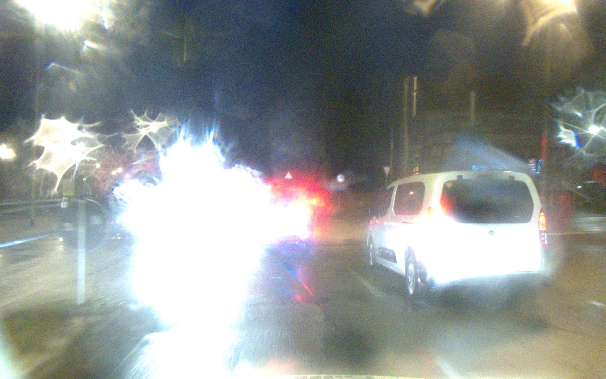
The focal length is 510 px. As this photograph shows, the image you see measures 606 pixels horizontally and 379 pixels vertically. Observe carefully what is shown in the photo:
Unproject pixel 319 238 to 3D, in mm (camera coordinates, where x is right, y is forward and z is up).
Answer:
(281, 12601, -1231)

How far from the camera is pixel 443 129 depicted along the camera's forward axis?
42168mm

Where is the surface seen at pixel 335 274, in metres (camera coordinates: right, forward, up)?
(0.59, 10.83, -1.78)

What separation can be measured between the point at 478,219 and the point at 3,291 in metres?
7.71

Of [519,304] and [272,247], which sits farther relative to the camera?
[272,247]

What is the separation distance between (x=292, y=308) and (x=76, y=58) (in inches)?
334

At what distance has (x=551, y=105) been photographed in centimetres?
1622

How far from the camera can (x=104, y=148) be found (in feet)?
133

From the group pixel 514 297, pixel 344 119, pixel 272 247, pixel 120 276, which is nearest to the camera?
pixel 514 297

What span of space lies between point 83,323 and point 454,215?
14.9 ft

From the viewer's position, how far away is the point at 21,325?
557 cm

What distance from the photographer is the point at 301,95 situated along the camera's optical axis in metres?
38.6

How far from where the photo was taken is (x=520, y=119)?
4206cm

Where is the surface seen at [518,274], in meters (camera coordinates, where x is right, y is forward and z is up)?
(2.59, 6.28, -1.04)

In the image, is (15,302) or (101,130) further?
(101,130)

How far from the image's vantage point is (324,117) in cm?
3609

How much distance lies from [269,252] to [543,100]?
10.3 metres

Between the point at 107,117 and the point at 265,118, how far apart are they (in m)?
12.7

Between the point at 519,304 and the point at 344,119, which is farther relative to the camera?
the point at 344,119

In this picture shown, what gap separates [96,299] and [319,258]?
6.59 m

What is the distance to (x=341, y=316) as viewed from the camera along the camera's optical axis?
22.8 feet

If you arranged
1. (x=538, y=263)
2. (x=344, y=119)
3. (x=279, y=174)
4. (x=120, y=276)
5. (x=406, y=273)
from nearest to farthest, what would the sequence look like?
1. (x=538, y=263)
2. (x=406, y=273)
3. (x=120, y=276)
4. (x=344, y=119)
5. (x=279, y=174)

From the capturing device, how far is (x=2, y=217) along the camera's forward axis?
34.0 meters
